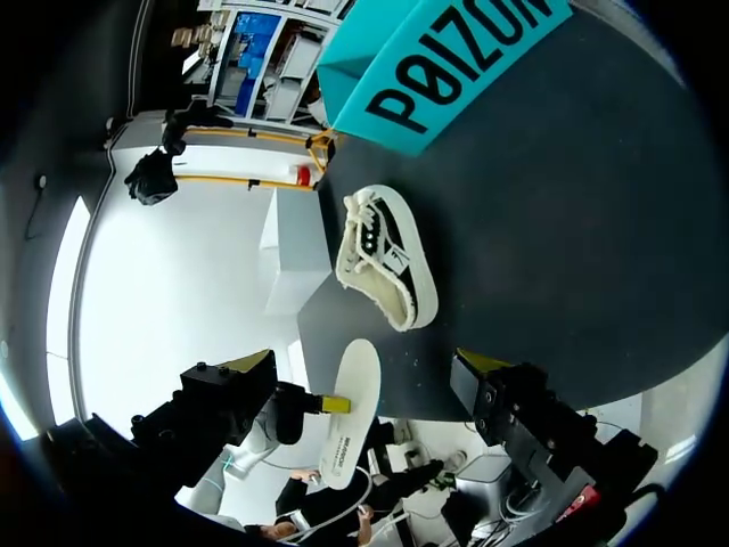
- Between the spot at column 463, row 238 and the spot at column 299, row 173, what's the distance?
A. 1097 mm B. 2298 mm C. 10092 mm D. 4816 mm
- B. 2298 mm
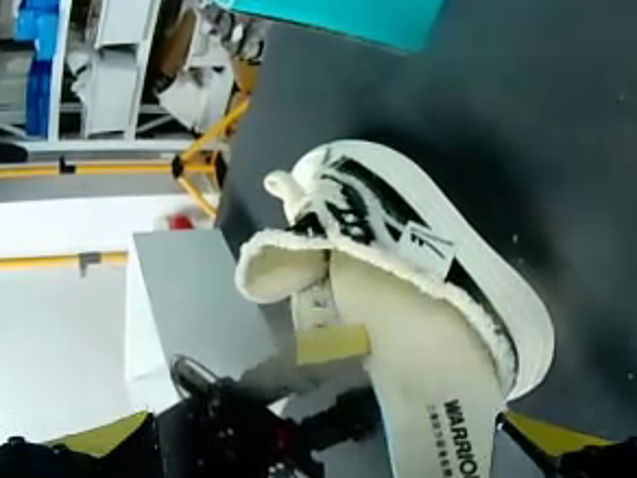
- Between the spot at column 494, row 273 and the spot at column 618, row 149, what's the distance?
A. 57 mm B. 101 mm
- B. 101 mm
